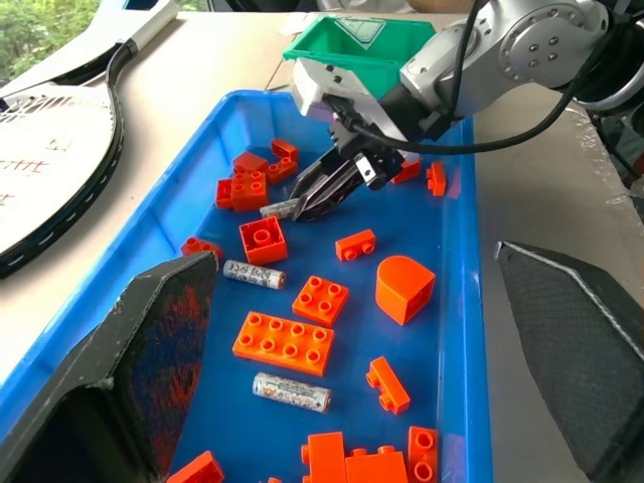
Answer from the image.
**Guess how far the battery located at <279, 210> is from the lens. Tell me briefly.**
Depth: 31.5 centimetres.

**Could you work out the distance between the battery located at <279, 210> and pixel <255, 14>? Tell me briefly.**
Roughly 49.5 centimetres in a straight line.

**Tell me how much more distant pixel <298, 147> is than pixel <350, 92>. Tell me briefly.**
Around 14.5 centimetres, I think.

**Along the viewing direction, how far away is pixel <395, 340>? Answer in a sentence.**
I'd say 24.9 centimetres.

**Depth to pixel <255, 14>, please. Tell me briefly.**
Close to 65.0 centimetres.

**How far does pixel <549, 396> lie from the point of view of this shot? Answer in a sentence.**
It's 7.7 centimetres away.

